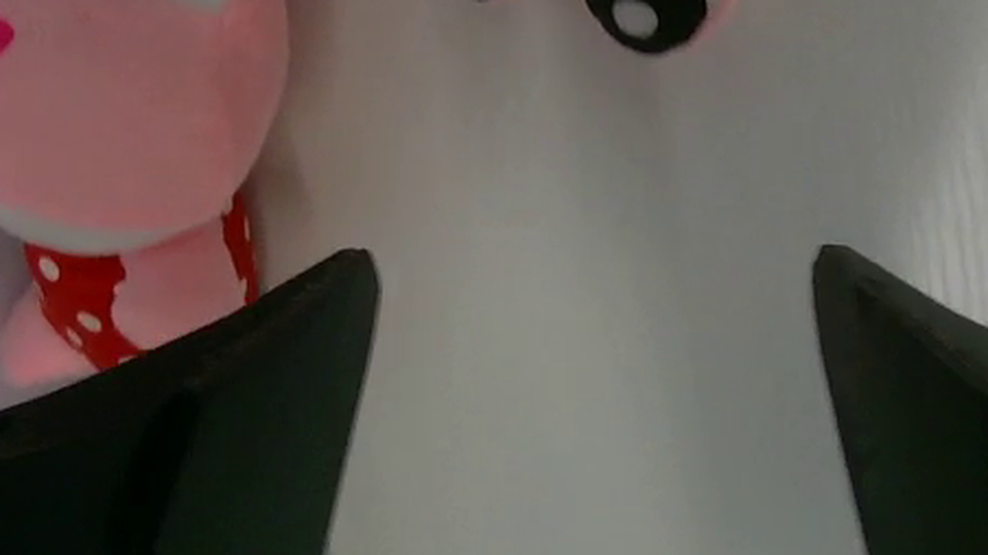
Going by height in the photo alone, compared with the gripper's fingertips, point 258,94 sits higher.
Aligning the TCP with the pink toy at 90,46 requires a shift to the left.
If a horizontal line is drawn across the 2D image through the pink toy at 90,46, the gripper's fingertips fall below it.
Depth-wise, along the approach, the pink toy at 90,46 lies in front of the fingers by 2.5 inches.
